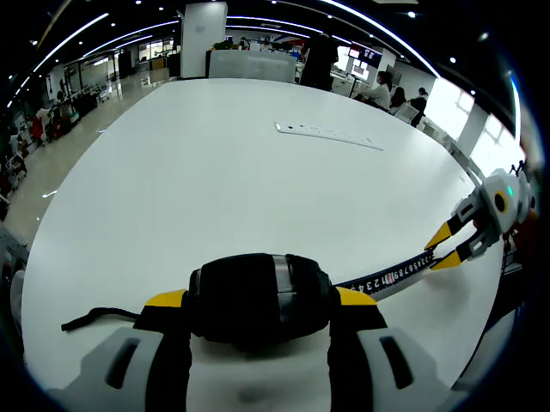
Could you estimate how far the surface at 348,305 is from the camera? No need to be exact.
Approx. 8 cm.
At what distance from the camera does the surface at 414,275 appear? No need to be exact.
Approx. 18 cm.
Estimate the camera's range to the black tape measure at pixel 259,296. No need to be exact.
Approx. 8 cm.
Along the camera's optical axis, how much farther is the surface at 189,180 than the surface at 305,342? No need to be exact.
Approx. 9 cm.
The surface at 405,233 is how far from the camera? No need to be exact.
Approx. 23 cm.
